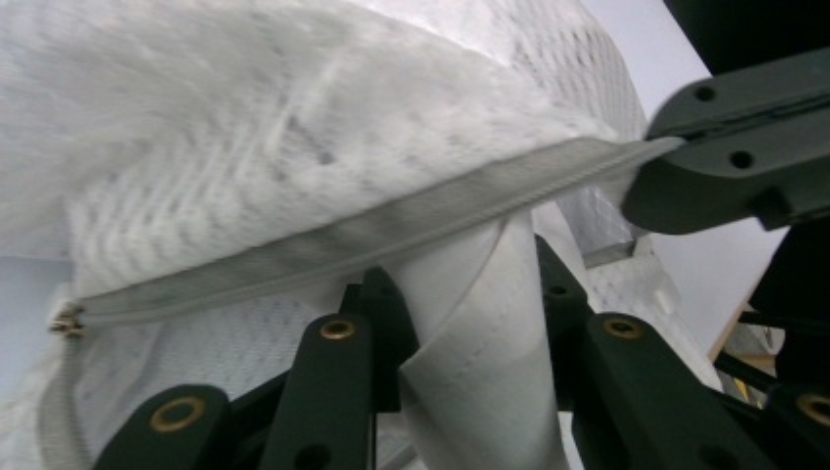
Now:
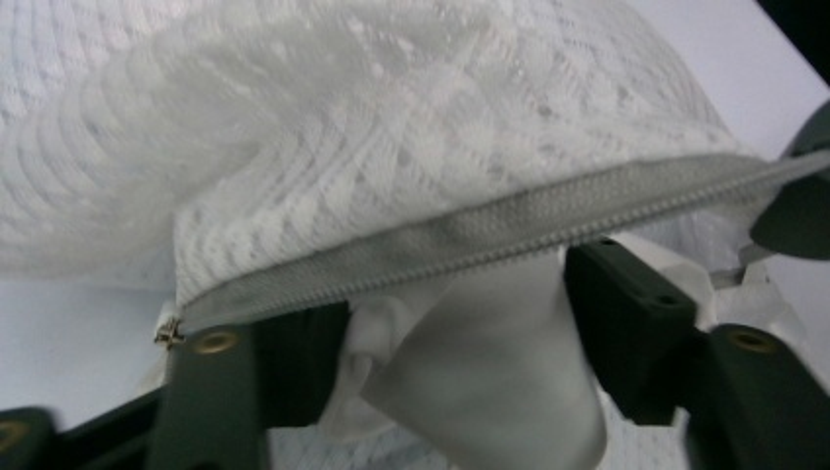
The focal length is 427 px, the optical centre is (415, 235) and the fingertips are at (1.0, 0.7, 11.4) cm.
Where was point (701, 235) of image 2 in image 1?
[601, 211]
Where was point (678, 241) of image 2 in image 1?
[581, 218]
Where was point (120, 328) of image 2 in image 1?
[14, 300]
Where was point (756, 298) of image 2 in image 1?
[644, 268]
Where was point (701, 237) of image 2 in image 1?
[601, 213]
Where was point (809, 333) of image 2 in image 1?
[683, 300]
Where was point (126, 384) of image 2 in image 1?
[22, 358]
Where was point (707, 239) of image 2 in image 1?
[606, 215]
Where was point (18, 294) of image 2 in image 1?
out of view
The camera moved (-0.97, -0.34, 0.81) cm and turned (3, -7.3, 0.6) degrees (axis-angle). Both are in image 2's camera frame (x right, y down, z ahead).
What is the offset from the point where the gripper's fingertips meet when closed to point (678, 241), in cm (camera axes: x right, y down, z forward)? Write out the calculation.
Same point in image 1: (581, 218)
Lens distortion: small
Without the rotation = (581, 218) rotated by (-3, 7.3, -0.6) degrees = (647, 238)
Parallax in x = 647 - 678 = -31 px
Pixels from centre = 647 - 415 = 232 px
Depth = (focal length · move right - pixels from centre · move ahead) / parallax = (427 · (-0.97) - 232 · 0.81) / (-31) = (-414.19 - 187.92) / (-31) = -602.11 / (-31) = 19.4 cm
Right of the camera ≈ 12.1 cm
Down from the camera ≈ 0.3 cm
From the fingertips = (right, down, depth) - fingertips = (12.1, 0.3, 19.4) - (1.0, 0.7, 11.4) = (11.1, -0.4, 8.0) cm
Between the fingers? no
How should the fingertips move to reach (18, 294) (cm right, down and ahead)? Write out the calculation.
Same point in image 1: out of view, so can't triangulate
Depth by eye ≈ 11.9 cm
Right of the camera = (x - centre x) · depth / focal length = (18 - 415) · 11.9 / 427 = -11.1 cm
Down from the camera = (y - centre y) · depth / focal length = (294 - 235) · 11.9 / 427 = 1.6 cm
From the fingertips = (right, down, depth) - fingertips = (-11.1, 1.6, 11.9) - (1.0, 0.7, 11.4) = (-12.1, 0.9, 0.5) cm
Between the fingers? no
